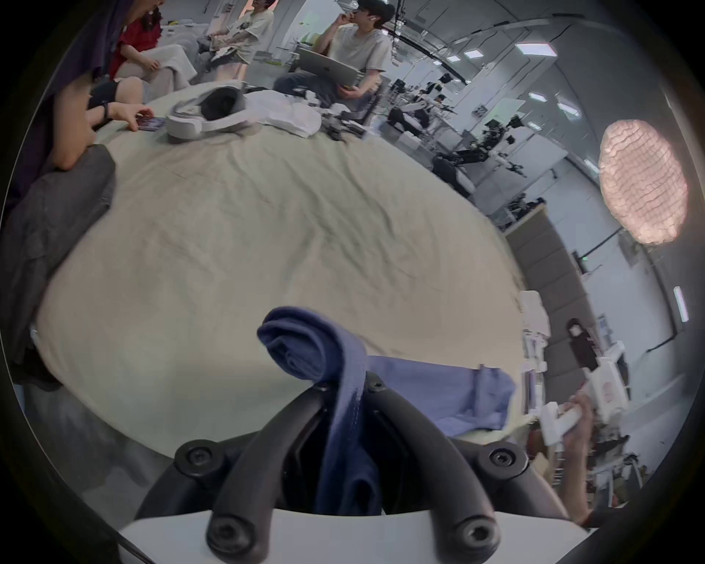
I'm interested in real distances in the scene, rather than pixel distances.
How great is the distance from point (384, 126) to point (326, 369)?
392.8 centimetres

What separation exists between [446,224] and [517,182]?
107.22 inches

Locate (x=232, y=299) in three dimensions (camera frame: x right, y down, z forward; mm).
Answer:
(-157, 22, 243)

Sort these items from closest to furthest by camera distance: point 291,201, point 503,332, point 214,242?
1. point 214,242
2. point 291,201
3. point 503,332

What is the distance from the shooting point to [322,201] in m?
0.413

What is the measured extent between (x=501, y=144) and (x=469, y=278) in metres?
2.442

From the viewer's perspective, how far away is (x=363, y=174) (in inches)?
22.03

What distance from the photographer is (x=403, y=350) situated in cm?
34.2

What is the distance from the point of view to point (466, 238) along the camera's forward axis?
2.435 feet

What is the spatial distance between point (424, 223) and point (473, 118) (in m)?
5.641

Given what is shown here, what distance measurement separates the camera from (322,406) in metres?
0.076

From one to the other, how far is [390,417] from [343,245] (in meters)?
0.339

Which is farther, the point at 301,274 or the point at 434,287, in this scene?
the point at 434,287

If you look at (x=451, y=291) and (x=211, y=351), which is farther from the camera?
(x=451, y=291)

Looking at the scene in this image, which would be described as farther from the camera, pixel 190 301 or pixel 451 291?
pixel 451 291

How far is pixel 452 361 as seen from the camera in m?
0.392

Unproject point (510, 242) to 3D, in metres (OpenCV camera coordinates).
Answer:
(1.055, -0.266, 1.117)

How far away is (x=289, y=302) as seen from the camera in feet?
0.923

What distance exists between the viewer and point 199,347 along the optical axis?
0.195 m

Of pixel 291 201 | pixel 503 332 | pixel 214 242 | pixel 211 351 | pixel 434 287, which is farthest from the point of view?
pixel 503 332

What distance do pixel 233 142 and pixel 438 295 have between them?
24.50 inches

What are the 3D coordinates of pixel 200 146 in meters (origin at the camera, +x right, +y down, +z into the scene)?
(-0.348, -0.311, 0.323)

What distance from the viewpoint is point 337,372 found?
9.8 centimetres
